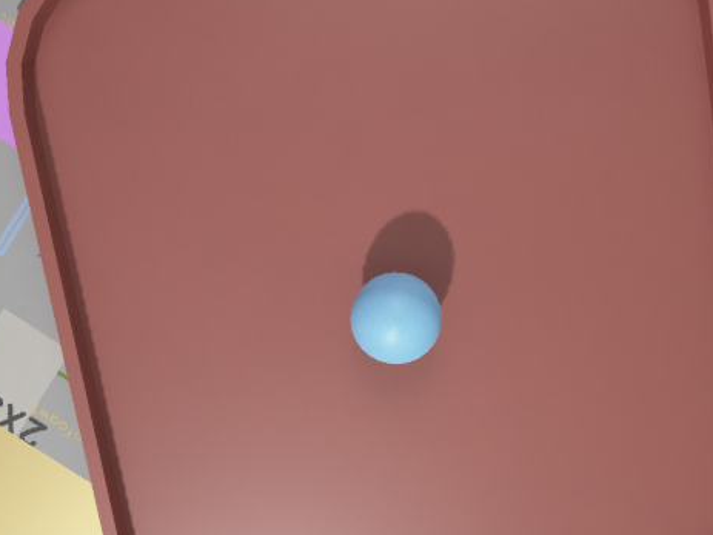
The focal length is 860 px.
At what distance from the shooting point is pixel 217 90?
34.3cm

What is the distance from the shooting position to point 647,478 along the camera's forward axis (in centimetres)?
34.7

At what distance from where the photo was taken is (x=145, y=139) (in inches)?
13.64

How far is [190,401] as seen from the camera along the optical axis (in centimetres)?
35.4

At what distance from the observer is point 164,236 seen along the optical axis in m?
0.349

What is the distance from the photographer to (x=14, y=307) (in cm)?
35.8

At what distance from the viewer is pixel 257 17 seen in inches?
13.39

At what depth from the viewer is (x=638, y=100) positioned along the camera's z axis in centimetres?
33.5

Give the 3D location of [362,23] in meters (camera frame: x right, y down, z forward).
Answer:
(0.003, -0.094, 0.338)
